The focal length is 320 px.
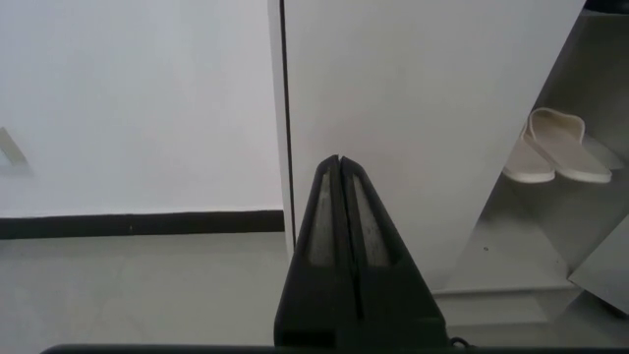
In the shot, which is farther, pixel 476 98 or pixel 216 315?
pixel 216 315

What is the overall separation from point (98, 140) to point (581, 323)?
97.6 cm

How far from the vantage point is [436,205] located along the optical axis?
1.234 feet

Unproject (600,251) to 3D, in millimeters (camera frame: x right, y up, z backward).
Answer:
(418, -101, -465)

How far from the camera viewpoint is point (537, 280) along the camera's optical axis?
533 mm

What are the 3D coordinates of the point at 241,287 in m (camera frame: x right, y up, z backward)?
(-0.147, -0.216, -0.658)

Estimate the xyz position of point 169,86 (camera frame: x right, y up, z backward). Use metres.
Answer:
(-0.239, 0.159, -0.535)

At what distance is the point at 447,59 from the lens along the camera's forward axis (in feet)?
0.863

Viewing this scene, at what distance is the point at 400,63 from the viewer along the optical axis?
0.262 metres

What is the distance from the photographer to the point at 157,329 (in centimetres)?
60.0

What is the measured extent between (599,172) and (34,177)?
0.943 metres

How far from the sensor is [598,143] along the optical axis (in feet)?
1.570

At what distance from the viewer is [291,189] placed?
0.335m

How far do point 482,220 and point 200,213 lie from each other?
0.581 metres

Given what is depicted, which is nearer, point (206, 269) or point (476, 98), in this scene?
point (476, 98)

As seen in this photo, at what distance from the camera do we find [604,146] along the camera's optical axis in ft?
1.547

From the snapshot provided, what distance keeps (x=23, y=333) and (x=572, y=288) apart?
972mm

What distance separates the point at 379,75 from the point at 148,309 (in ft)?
2.033

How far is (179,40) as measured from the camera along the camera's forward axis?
49.2 centimetres

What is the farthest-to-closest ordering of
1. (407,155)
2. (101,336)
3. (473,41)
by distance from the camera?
(101,336)
(407,155)
(473,41)

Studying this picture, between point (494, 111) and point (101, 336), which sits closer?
point (494, 111)

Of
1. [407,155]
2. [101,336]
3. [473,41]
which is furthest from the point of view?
[101,336]

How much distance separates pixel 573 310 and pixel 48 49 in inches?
40.87
